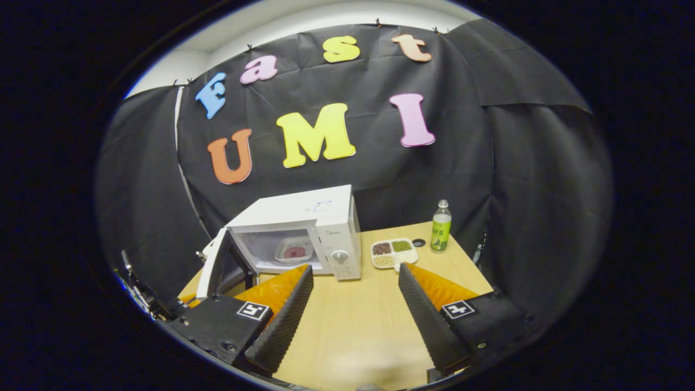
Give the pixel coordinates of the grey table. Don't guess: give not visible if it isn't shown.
not visible
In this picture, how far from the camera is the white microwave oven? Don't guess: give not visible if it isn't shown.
46.0 cm.
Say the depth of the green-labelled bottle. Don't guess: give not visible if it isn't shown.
50.5 cm.
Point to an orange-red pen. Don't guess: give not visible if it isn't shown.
not visible
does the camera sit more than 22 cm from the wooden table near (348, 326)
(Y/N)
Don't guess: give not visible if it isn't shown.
Y.
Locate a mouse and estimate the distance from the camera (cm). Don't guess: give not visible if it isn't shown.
not visible
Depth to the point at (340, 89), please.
70.3 cm.
